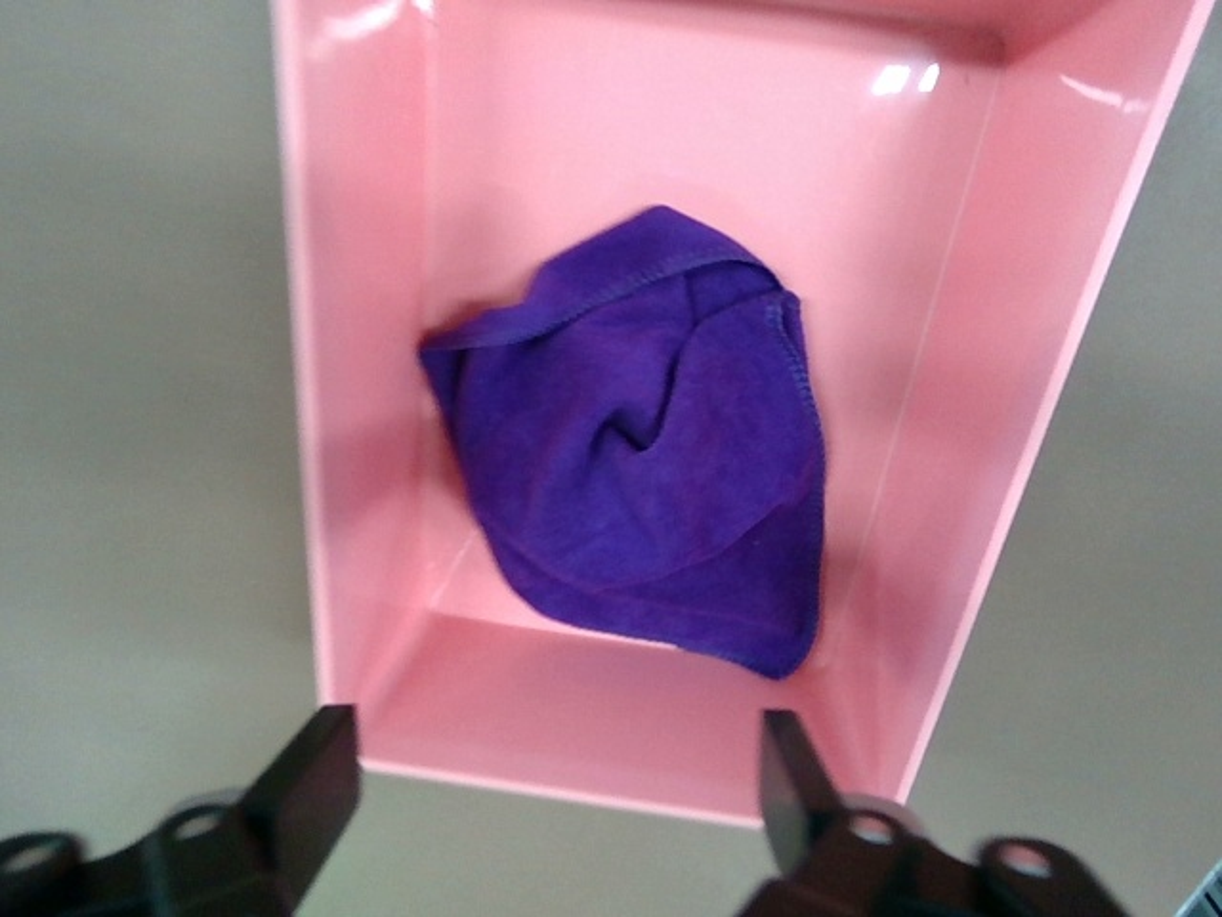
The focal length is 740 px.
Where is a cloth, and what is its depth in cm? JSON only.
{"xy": [631, 411], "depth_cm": 30.1}
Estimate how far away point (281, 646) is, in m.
0.42
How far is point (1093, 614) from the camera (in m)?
0.37
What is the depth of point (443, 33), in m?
0.29
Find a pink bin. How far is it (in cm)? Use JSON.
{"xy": [930, 163], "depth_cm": 29.5}
